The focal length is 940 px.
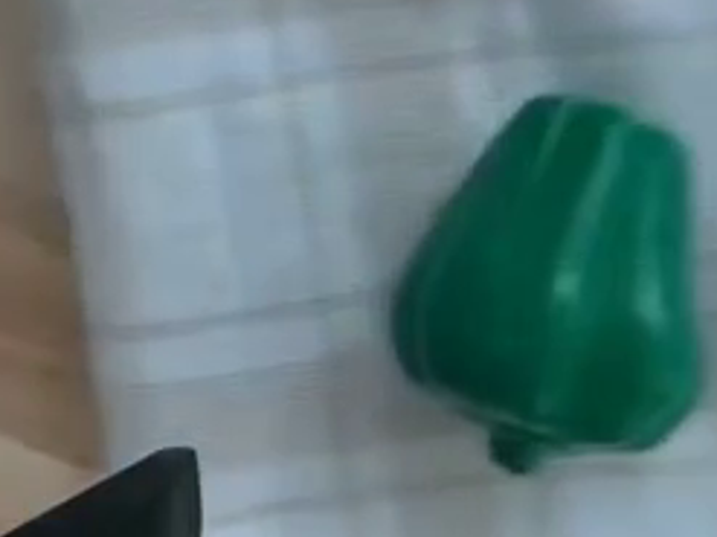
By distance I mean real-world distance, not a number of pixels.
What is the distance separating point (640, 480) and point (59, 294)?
0.121 m

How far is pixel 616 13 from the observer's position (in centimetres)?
15.7

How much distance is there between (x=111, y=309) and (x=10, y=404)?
1.86 inches

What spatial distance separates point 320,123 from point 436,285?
0.114 ft

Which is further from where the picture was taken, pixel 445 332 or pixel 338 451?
pixel 338 451

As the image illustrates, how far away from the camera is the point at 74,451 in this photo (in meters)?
0.204

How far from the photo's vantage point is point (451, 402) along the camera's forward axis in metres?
0.154

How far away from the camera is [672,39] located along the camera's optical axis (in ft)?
0.517

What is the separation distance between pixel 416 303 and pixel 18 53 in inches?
3.63

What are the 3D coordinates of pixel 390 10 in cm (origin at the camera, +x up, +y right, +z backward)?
(4.2, 0.6, -15.8)

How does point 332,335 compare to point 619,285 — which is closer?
point 619,285

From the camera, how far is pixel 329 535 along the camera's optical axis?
0.590 feet

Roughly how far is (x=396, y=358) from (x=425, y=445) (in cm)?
1.8

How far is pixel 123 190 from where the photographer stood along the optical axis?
0.165 meters

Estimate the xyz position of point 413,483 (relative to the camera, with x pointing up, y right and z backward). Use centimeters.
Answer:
(-4.0, 1.1, -17.5)

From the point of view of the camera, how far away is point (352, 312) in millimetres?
169

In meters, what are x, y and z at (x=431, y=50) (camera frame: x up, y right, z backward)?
(0.036, 0.013, -0.160)

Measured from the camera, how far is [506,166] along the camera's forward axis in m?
0.152

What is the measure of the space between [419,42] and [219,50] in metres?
0.033

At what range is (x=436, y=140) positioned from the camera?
0.533 ft
